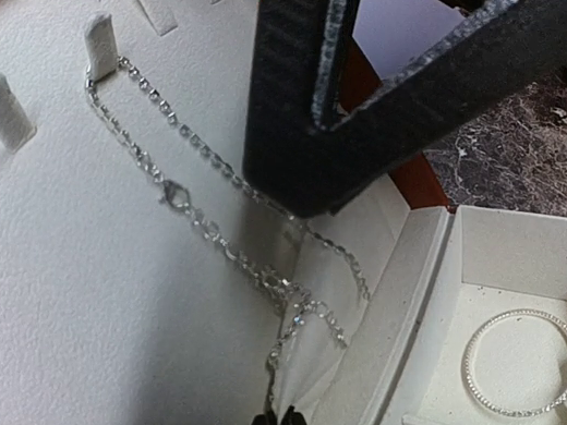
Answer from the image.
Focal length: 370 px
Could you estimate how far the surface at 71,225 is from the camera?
About 71 mm.
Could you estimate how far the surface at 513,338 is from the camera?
About 155 mm.
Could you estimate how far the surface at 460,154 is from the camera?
About 264 mm.
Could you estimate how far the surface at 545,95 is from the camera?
About 278 mm.
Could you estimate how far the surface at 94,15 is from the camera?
About 77 mm.
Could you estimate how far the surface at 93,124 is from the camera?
About 77 mm.
